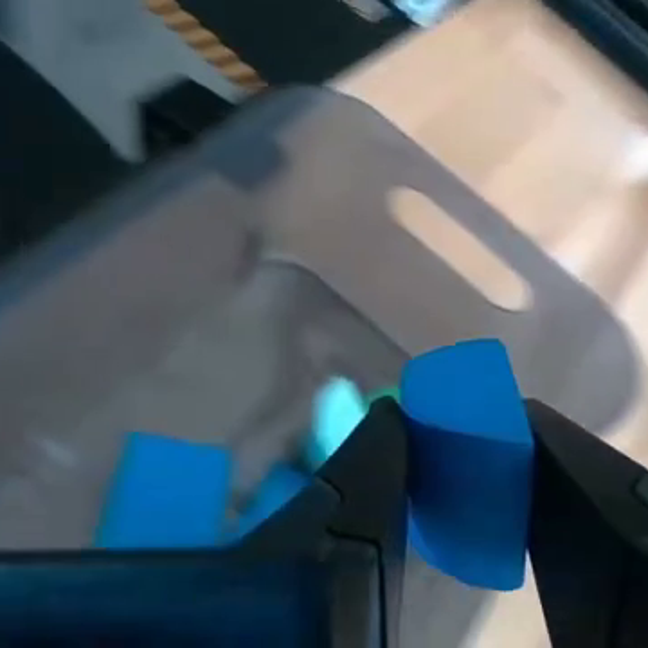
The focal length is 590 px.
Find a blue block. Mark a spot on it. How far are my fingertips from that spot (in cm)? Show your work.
Where the fingertips would meet: at (459, 426), depth ≈ 10.9 cm
Blue block: at (472, 440), depth ≈ 8.9 cm
Forward = object depth − fingertip depth = 8.9 − 10.9 = -2.0 cm
Right of the fingertips ≈ 0.0 cm
Down from the fingertips ≈ -0.1 cm
Straight-line distance = √(forward² + right² + down²) = √((-2.0)² + 0.0² + (-0.1)²) = 2.0 cm
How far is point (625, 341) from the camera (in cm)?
17.5
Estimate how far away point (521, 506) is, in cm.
9.0
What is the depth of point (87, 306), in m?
0.200
